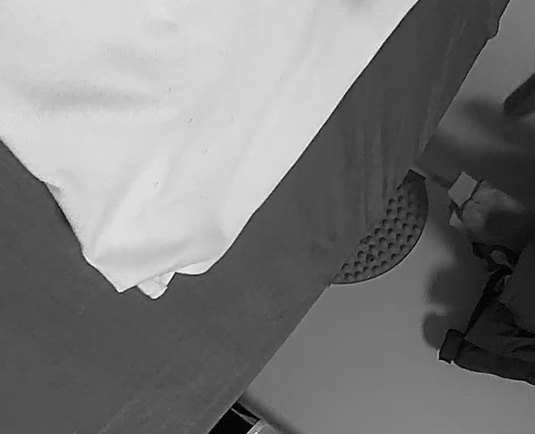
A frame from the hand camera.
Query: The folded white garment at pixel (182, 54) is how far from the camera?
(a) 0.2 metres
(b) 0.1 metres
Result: a
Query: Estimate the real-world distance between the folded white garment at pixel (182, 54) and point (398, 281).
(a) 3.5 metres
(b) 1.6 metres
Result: b
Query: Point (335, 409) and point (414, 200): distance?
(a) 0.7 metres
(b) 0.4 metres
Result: a
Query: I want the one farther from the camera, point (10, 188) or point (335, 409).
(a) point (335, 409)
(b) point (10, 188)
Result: a
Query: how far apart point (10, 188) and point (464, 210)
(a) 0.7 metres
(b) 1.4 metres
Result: b
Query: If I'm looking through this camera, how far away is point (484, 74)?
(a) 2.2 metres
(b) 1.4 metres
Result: b
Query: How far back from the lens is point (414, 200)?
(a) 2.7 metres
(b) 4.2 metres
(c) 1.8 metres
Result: c
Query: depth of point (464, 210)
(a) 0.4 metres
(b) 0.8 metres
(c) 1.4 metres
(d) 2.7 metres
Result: c
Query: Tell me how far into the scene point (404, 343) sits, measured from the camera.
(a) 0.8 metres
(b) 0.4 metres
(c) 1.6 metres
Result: c
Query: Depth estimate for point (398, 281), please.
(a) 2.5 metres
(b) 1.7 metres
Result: b
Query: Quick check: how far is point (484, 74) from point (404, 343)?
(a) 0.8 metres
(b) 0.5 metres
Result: a
